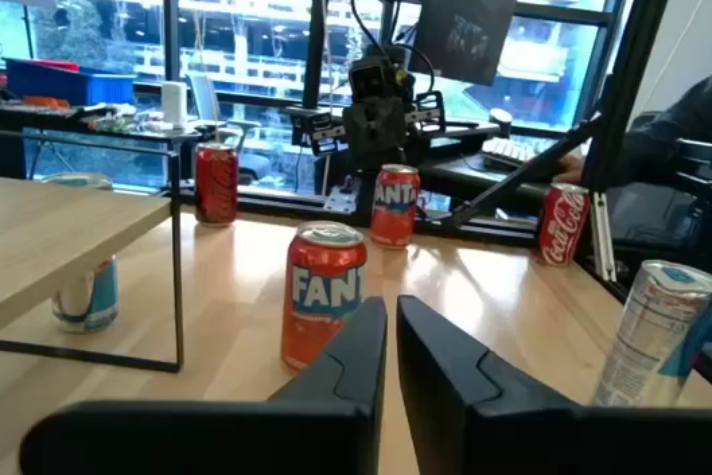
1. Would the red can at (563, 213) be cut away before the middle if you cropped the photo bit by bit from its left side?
No.
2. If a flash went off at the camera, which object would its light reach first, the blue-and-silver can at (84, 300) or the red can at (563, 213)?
The blue-and-silver can.
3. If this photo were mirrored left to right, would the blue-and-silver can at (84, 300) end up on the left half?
No.
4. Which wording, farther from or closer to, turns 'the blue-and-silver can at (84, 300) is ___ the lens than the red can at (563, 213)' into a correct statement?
Closer to.
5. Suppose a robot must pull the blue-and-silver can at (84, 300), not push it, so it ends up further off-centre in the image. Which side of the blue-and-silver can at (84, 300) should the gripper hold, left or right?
Left.
